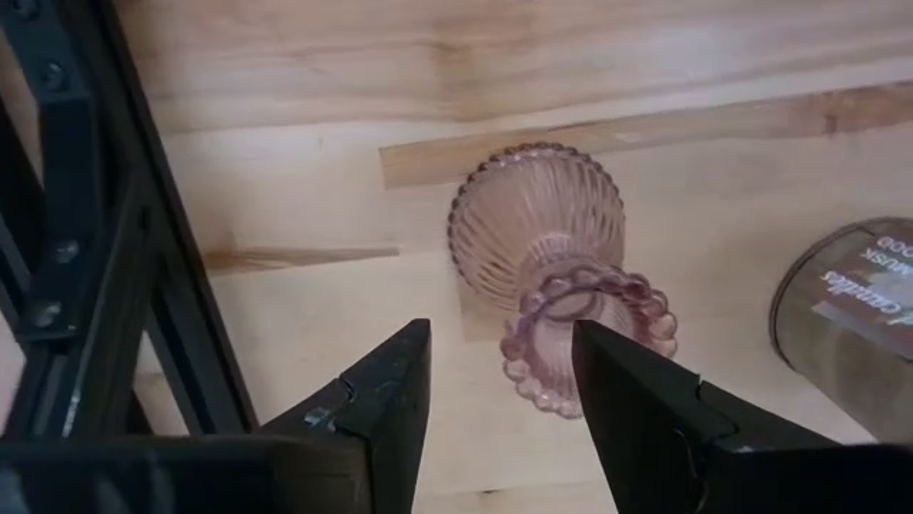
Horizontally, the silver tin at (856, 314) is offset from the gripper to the right.
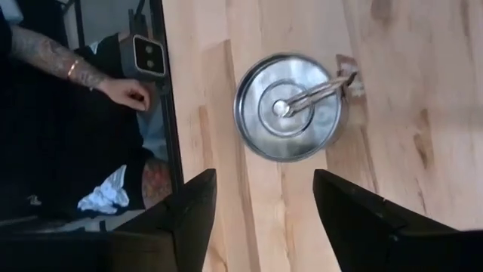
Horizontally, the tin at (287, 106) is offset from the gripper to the right.
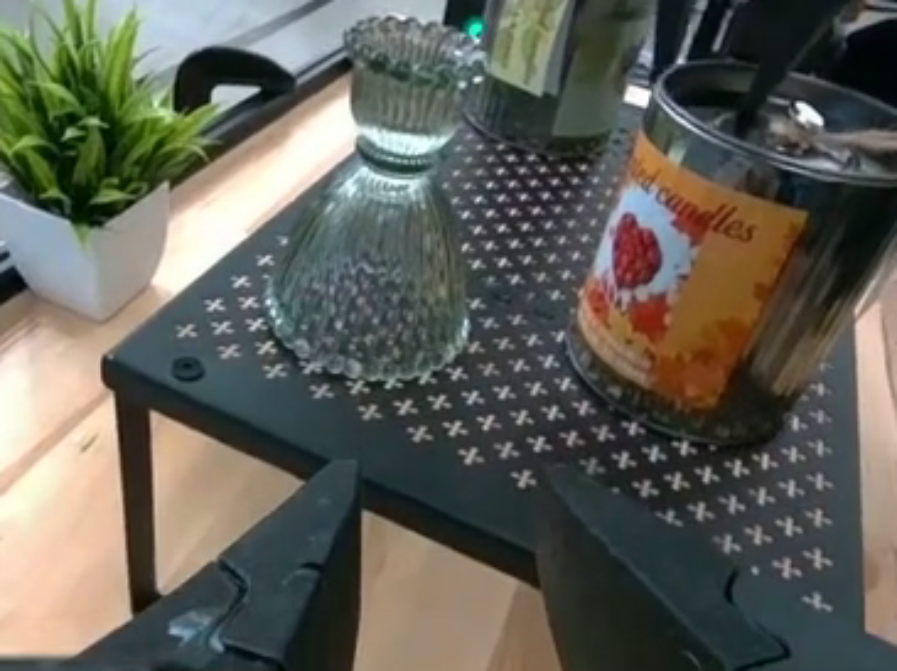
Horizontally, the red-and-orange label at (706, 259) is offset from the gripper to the right.
